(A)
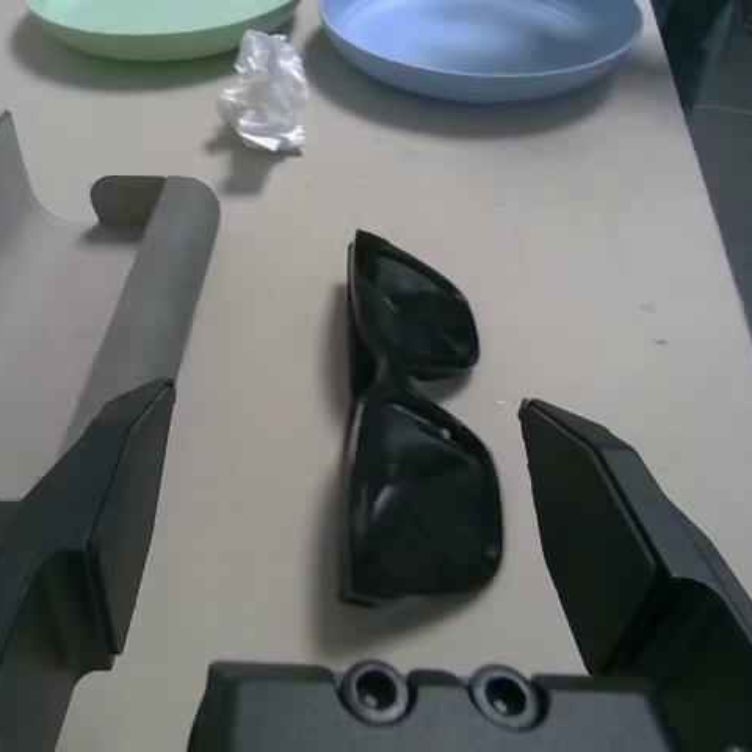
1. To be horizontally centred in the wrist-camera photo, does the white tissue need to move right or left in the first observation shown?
Right.
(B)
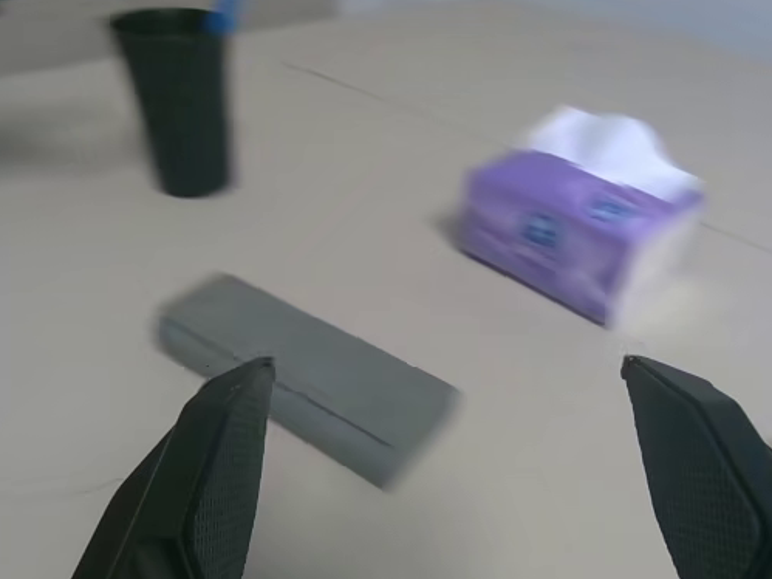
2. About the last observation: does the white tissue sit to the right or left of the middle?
Right.
